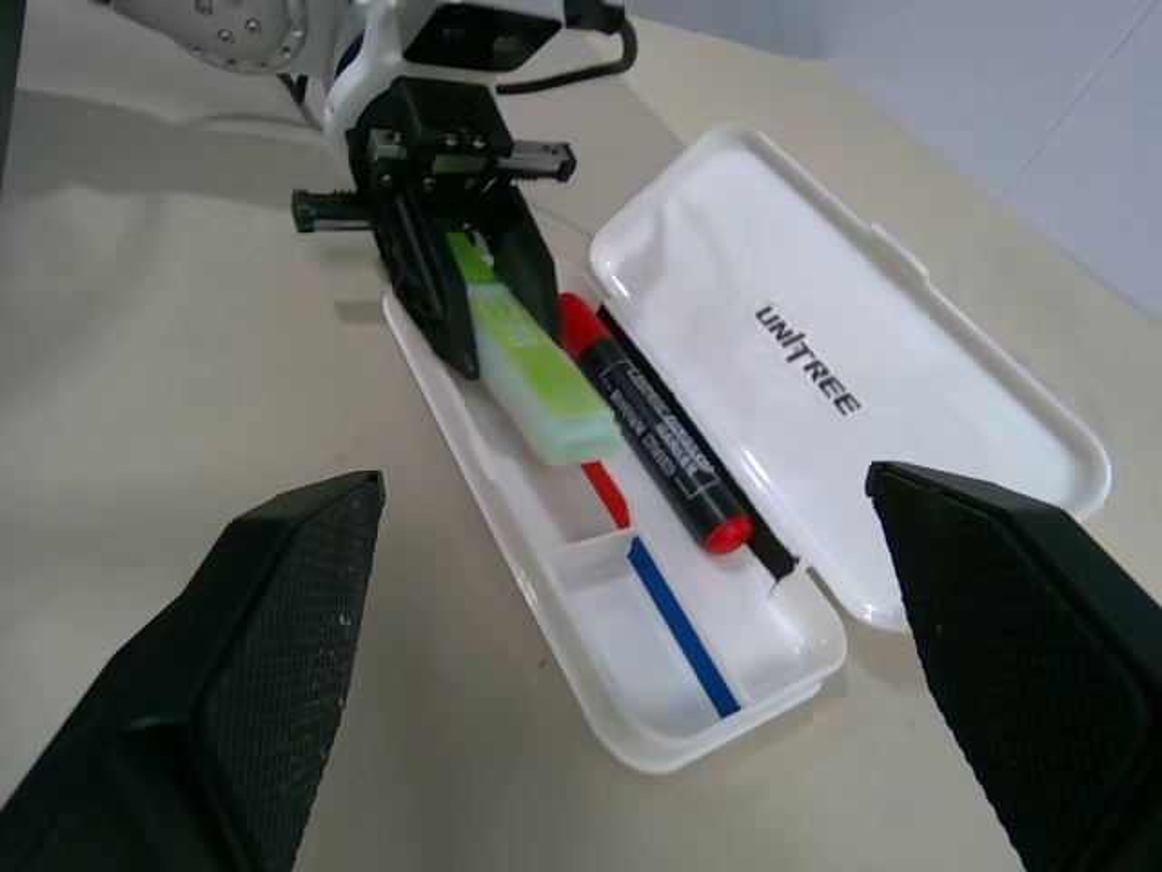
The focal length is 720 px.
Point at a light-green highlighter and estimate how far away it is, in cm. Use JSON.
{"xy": [538, 386], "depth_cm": 22.3}
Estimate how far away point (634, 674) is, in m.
0.21
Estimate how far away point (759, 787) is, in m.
0.20
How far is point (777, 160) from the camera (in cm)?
27.8
